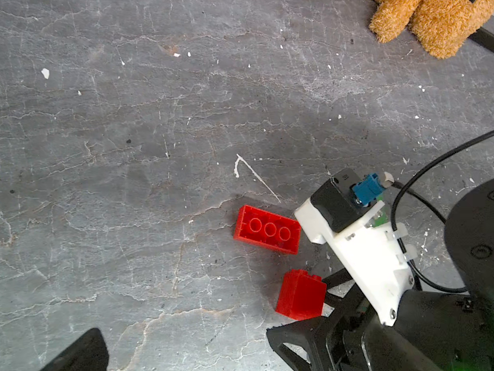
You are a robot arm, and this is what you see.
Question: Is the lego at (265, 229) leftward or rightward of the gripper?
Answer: Pretty sure it's right.

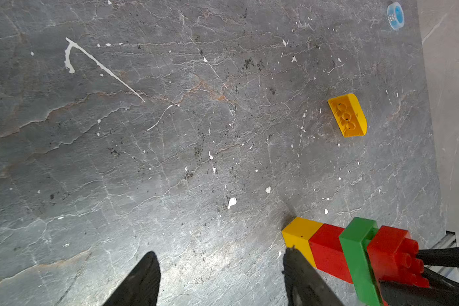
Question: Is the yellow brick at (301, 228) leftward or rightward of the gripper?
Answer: Pretty sure it's right.

